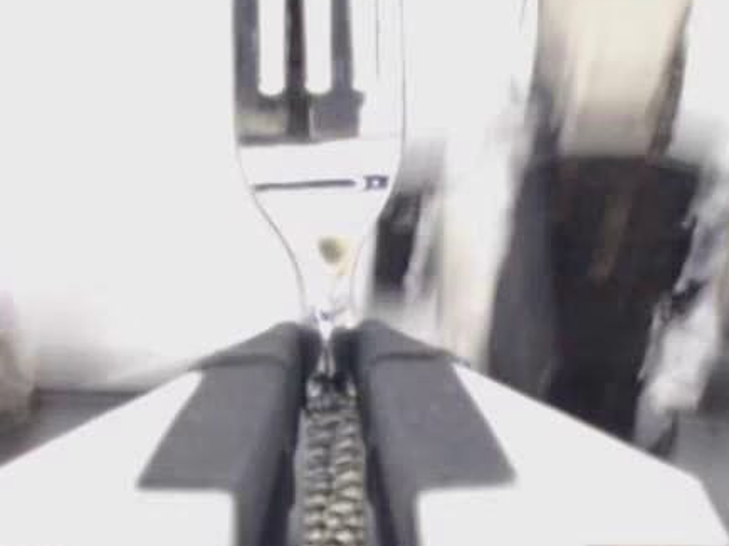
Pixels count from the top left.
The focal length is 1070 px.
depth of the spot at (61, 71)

Looks like 0.769m.

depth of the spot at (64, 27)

Looks like 0.753m.

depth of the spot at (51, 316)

Looks like 0.860m.

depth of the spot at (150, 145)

Looks like 0.810m.

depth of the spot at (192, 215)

Looks like 0.845m.

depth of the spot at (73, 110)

Looks like 0.785m.

